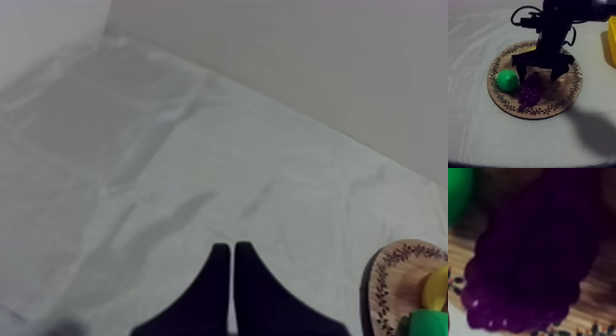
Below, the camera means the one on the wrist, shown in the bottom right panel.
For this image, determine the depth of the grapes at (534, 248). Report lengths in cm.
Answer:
It's 14.6 cm away.
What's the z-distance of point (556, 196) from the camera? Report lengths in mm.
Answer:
It's 140 mm away.
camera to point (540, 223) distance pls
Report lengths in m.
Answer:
It's roughly 0.143 m from the lens.
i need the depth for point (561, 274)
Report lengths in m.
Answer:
Estimated at 0.152 m.
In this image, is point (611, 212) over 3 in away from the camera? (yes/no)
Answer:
Yes
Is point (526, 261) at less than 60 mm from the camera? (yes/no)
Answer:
No
